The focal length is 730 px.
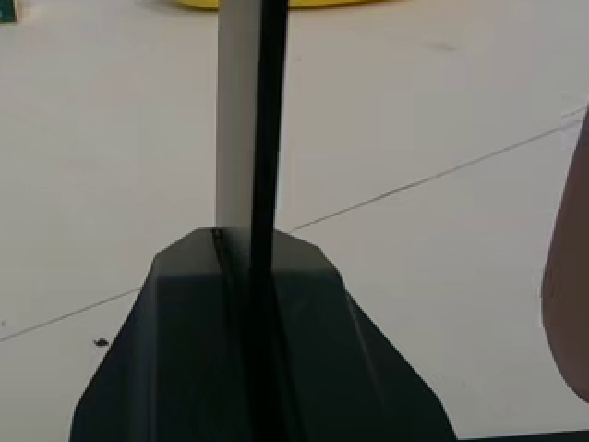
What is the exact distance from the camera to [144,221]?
227mm

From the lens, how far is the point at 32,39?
0.330 m

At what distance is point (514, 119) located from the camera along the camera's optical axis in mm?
286

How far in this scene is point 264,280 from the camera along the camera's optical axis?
74 millimetres

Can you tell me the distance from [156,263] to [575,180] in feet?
0.163

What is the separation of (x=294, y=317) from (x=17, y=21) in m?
0.324

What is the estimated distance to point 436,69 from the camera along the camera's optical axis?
0.318 metres

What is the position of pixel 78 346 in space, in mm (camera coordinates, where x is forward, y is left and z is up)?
(185, 56, -33)

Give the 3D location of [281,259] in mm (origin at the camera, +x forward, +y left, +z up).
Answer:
(79, 2, -4)

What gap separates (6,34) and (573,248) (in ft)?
1.030

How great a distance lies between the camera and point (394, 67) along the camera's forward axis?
1.039 ft

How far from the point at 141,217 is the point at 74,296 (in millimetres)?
39

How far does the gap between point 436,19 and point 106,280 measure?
227mm

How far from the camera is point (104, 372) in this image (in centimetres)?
6.8

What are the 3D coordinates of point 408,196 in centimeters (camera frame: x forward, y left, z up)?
(24.3, -3.6, 0.8)

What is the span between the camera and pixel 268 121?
0.066m

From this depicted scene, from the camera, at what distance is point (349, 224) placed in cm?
23.0
